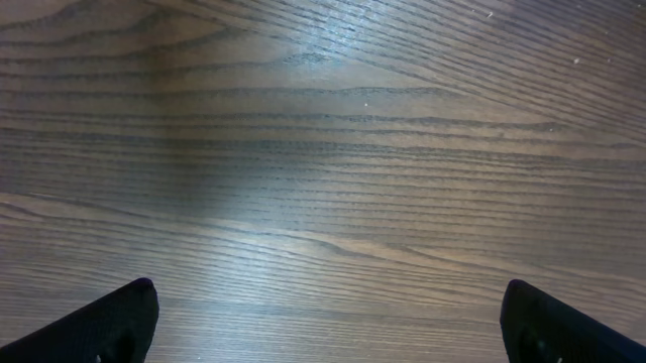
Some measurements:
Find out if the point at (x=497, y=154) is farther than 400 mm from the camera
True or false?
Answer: False.
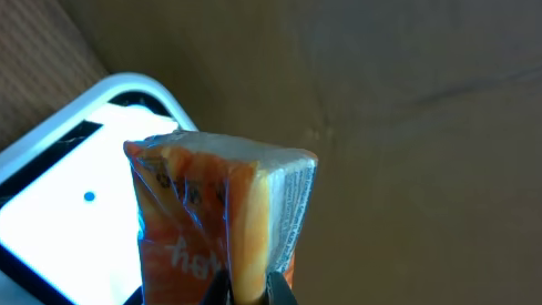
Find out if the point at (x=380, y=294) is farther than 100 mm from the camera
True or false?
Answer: True.
